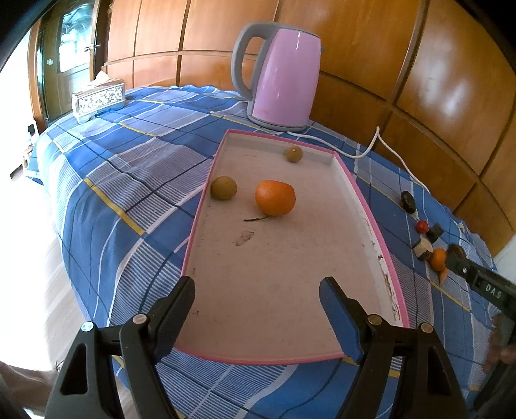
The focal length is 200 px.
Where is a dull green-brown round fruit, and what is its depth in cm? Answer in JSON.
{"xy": [223, 188], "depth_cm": 20.7}
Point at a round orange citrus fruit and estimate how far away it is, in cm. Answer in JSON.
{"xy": [275, 197], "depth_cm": 19.2}
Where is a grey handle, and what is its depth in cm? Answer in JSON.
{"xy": [238, 61], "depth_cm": 29.1}
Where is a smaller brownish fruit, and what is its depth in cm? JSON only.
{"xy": [293, 153], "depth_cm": 29.4}
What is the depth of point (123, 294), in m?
0.145
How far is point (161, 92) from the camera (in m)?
0.543
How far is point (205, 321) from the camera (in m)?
0.132
